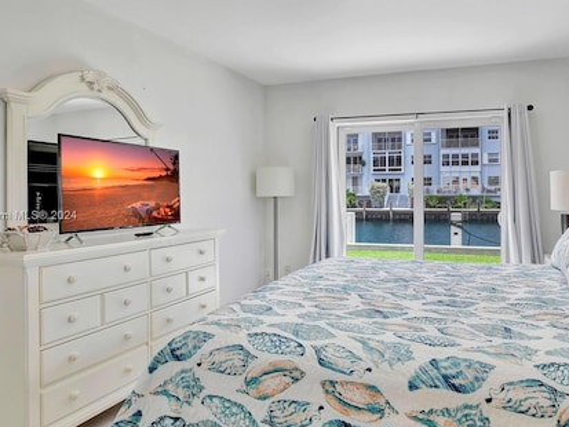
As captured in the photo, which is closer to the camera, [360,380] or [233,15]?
[360,380]

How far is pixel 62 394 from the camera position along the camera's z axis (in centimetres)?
233

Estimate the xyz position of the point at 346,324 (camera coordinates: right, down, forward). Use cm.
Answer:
(23, 41, 157)

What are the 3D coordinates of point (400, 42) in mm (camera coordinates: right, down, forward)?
(971, -1428, 3492)

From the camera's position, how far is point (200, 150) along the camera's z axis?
161 inches

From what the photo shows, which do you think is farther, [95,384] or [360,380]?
[95,384]

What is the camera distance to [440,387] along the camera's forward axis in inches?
45.0

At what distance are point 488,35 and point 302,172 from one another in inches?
94.8

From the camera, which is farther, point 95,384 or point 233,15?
point 233,15

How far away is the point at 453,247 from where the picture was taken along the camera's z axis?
433cm

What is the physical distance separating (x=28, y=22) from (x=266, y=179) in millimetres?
2477

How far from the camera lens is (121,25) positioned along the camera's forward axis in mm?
3293

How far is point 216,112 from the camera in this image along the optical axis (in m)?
4.30

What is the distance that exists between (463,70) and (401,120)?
0.78m

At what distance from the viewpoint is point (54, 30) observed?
285 centimetres

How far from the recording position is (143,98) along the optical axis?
3499mm

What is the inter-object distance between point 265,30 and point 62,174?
176 centimetres

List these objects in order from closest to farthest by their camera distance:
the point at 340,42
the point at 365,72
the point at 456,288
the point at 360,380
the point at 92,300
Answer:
the point at 360,380 < the point at 456,288 < the point at 92,300 < the point at 340,42 < the point at 365,72

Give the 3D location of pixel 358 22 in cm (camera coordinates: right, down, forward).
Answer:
(56, -140, 313)

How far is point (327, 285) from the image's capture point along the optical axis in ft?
7.31

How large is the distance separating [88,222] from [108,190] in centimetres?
26

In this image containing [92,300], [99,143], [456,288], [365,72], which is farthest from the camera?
[365,72]

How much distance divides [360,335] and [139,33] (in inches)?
118
